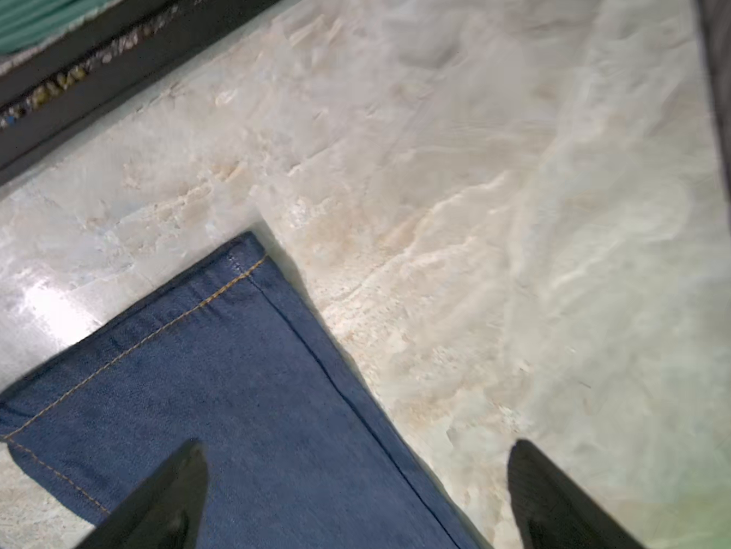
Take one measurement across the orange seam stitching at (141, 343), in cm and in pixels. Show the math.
True span ≈ 15.2 cm
Endpoints: (4, 438), (265, 259)
Span in pixels = √((265 − 4)² + (438 − 259)²) = 316 px
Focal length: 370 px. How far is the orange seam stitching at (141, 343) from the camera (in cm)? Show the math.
Depth = focal length × true span ÷ span in pixels = 370 × 15.2 ÷ 316 = 17.8 cm
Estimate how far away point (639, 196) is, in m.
0.228
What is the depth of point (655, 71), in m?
0.208
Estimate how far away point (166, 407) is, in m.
0.200
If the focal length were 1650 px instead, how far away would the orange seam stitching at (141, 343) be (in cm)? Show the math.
Depth = focal length × true span ÷ span in pixels = 1650 × 15.2 ÷ 316 = 79.4 cm
